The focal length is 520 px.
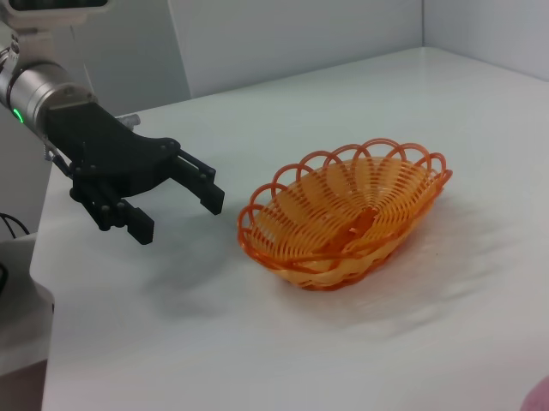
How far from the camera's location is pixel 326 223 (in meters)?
0.38

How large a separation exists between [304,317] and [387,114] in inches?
14.05

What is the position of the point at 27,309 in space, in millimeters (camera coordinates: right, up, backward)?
(-373, -152, -773)

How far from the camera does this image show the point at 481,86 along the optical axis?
0.65m

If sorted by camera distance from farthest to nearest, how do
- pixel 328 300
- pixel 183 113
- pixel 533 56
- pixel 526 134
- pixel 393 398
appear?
1. pixel 183 113
2. pixel 533 56
3. pixel 526 134
4. pixel 328 300
5. pixel 393 398

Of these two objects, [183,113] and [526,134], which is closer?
[526,134]

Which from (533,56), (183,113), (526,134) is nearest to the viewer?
(526,134)

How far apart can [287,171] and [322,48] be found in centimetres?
38.8

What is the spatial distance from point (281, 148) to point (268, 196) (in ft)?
0.38

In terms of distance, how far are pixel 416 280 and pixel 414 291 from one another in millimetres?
11

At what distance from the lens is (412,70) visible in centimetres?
75.4

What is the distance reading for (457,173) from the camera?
45.7 centimetres

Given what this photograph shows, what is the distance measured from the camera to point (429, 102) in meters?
0.63

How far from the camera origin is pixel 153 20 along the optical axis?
1.06 m

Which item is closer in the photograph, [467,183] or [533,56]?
[467,183]

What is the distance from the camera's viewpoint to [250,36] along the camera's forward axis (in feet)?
2.59

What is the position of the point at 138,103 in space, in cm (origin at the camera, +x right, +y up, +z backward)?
(-31.1, 22.9, -114.9)

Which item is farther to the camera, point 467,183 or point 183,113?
point 183,113

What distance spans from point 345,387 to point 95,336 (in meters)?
0.17

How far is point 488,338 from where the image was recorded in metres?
0.28

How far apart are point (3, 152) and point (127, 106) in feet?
0.97

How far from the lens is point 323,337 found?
305 mm

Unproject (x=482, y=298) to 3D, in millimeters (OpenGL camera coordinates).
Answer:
(121, -55, -314)
